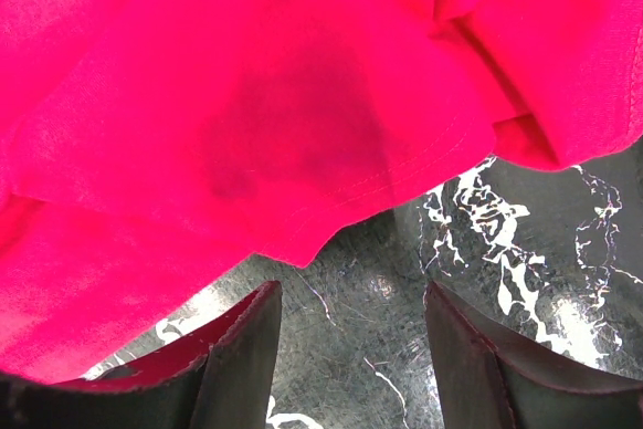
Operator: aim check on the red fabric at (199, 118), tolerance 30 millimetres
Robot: No
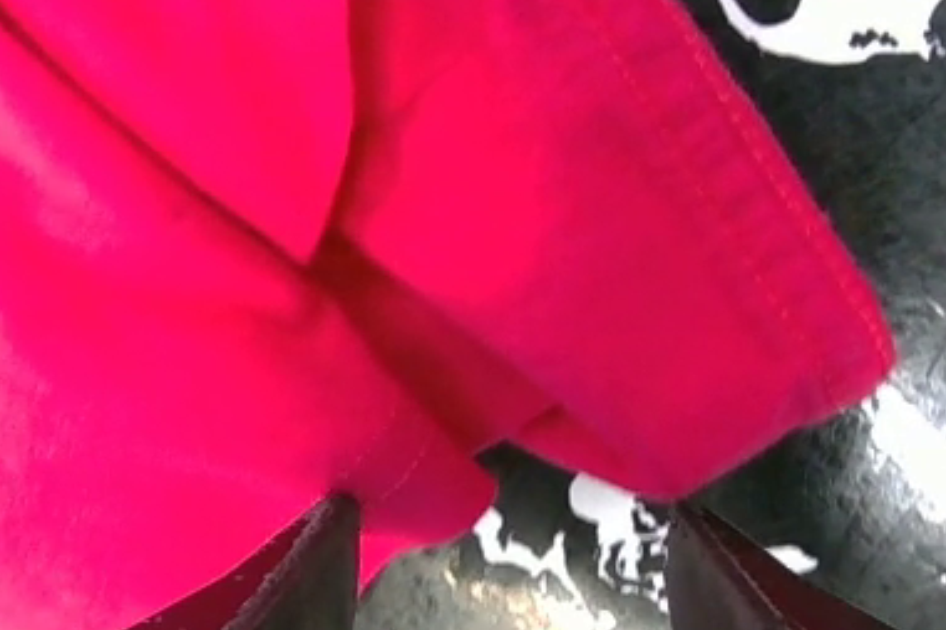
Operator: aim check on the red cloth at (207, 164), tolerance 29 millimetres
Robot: No
